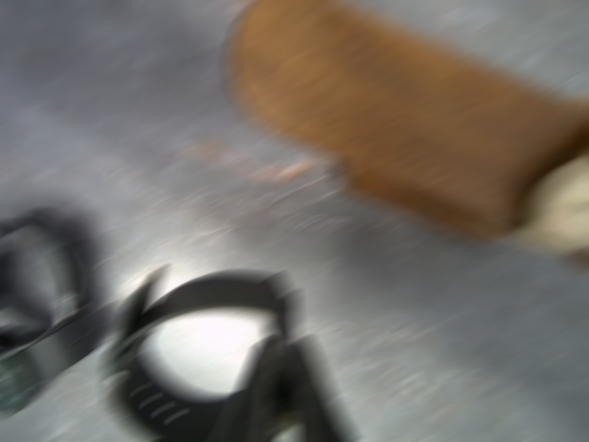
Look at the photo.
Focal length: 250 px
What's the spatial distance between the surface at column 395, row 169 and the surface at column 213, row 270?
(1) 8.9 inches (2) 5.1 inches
2
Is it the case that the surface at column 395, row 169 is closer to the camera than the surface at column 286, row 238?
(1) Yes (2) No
1
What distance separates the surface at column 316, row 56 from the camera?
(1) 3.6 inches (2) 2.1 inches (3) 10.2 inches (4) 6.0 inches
1
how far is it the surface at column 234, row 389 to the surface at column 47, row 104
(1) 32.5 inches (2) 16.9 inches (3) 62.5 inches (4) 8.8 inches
4
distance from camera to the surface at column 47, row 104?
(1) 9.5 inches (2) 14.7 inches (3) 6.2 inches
3
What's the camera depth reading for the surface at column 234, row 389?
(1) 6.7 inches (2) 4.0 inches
1
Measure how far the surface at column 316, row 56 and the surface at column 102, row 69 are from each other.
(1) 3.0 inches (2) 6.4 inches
2
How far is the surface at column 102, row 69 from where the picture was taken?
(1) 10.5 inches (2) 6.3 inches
2
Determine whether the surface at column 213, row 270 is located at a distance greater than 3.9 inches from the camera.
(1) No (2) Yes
2
